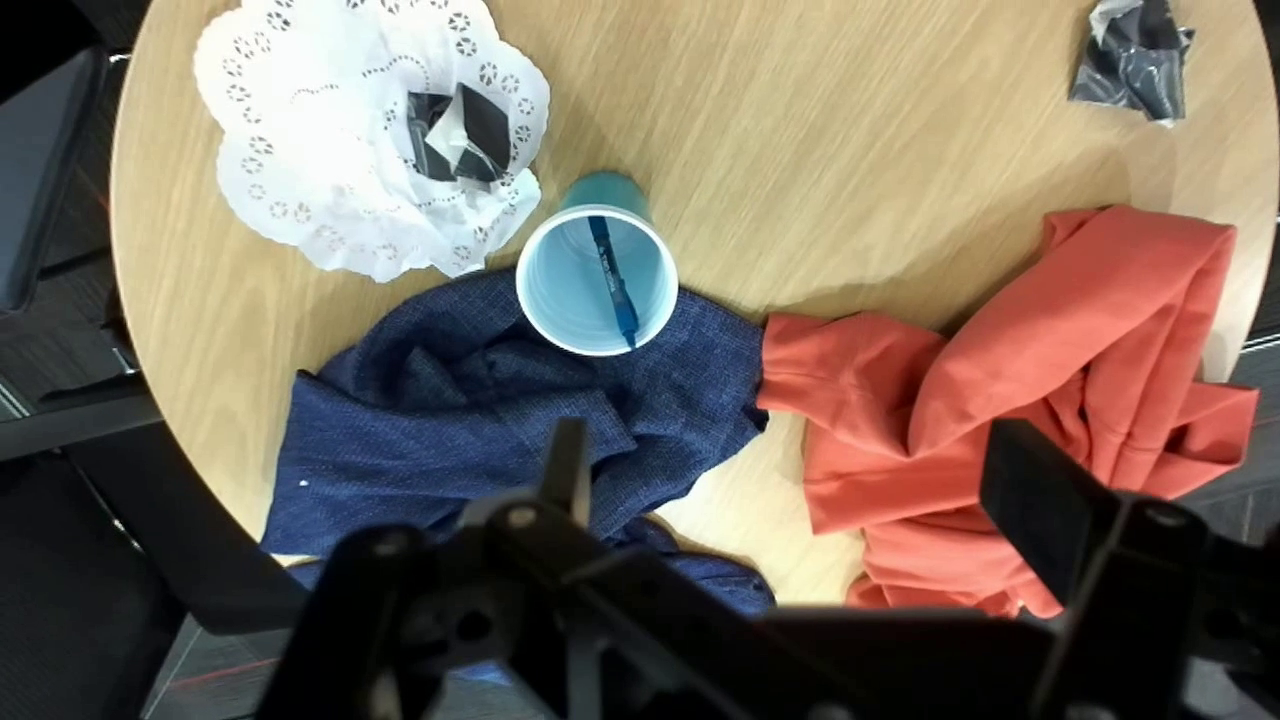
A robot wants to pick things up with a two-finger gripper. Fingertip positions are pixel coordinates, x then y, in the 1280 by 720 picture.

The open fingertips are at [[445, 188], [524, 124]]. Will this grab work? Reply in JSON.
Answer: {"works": true}

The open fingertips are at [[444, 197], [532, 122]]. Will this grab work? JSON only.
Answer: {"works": true}

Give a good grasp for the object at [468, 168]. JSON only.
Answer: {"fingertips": [[426, 176], [529, 115]]}

